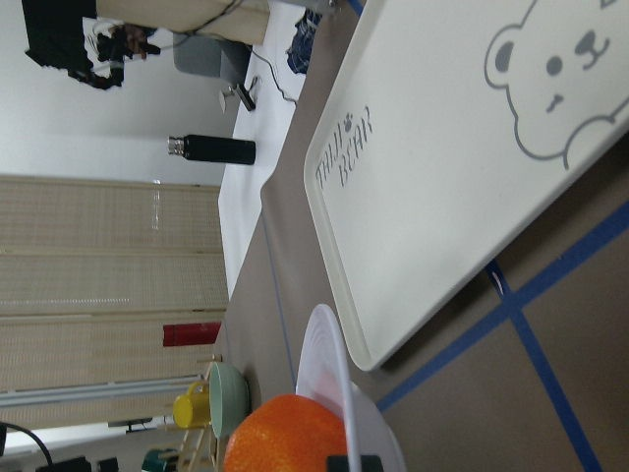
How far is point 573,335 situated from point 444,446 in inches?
5.54

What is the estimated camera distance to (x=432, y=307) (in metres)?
0.31

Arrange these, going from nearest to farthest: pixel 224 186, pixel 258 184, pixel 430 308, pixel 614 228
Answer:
pixel 614 228
pixel 430 308
pixel 258 184
pixel 224 186

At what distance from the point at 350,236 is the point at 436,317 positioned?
0.15 metres

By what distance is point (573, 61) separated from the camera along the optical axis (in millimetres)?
228

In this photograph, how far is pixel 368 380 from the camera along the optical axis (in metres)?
0.43

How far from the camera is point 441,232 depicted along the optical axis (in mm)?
324

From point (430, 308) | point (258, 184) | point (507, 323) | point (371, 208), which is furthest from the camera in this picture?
point (258, 184)

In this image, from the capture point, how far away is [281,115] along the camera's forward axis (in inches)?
40.71

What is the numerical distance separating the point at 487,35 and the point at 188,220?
223.7 cm

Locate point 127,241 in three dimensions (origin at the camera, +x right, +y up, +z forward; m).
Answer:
(-0.907, -0.033, 2.187)

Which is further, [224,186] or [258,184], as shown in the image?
[224,186]

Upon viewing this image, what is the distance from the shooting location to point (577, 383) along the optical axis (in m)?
0.23

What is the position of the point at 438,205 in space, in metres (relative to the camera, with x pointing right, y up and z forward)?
(0.089, 0.021, 0.328)

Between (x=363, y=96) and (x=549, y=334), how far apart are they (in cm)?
28.3

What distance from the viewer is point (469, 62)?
11.83 inches

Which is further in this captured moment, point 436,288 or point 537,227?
point 436,288

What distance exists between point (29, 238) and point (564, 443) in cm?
229.1

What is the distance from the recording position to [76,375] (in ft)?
5.73

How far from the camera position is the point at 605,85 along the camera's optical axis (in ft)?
0.70

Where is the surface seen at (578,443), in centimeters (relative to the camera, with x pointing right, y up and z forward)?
(13.0, -10.4, 22.5)

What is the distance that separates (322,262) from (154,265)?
1.81 m

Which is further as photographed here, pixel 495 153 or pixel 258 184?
pixel 258 184
